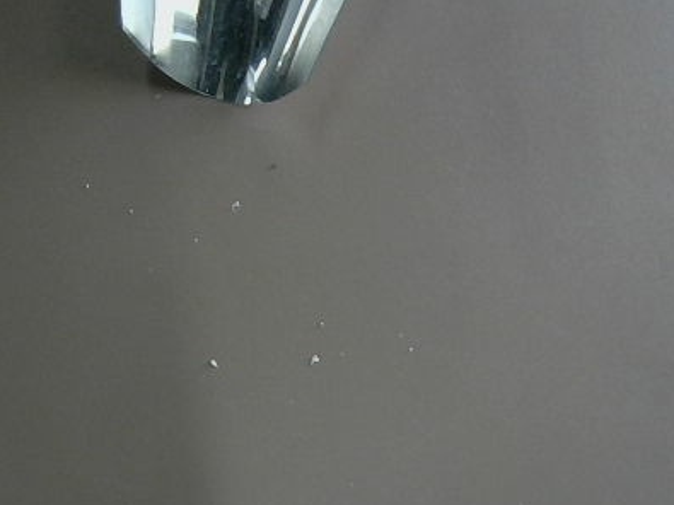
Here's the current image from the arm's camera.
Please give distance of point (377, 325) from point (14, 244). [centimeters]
They're about 14.1 centimeters apart.
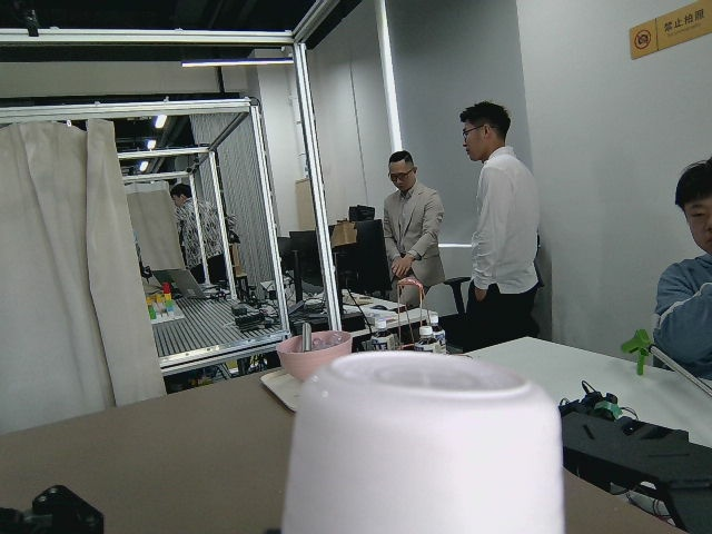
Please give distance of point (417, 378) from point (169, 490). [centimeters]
They're about 79.2 centimeters apart.
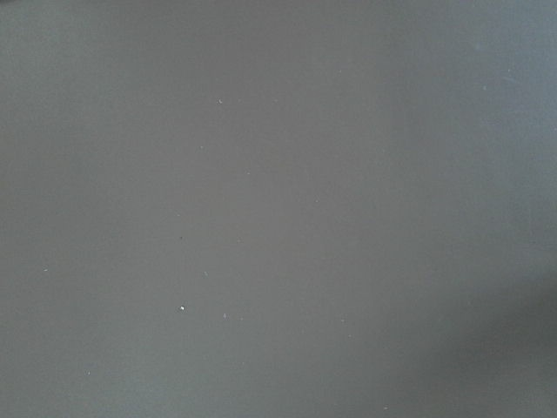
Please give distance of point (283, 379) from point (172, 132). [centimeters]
They're about 23.3 centimeters apart.
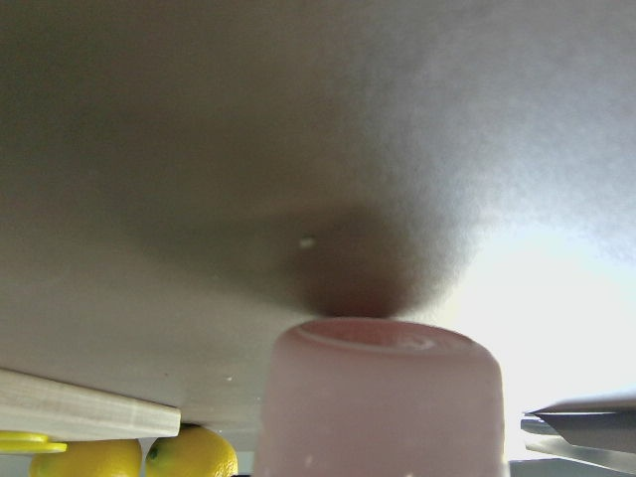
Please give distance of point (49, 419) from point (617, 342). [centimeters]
They're about 24.5 centimeters apart.
